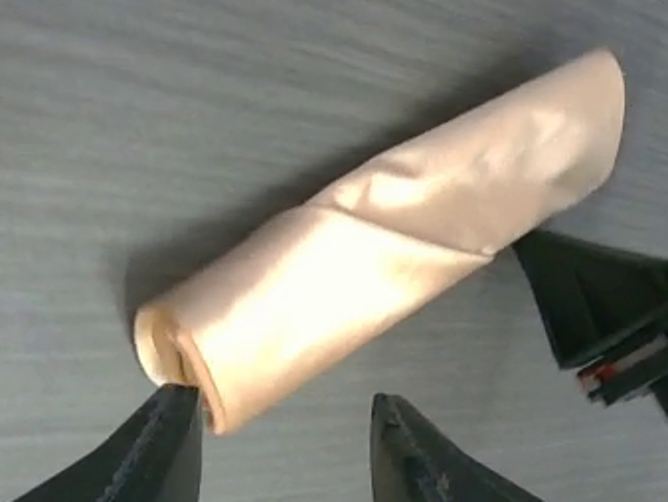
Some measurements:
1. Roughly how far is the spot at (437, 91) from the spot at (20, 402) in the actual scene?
Approx. 22.8 cm.
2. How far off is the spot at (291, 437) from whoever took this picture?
Approx. 38.4 cm.
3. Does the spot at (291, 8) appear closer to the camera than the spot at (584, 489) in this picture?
Yep.
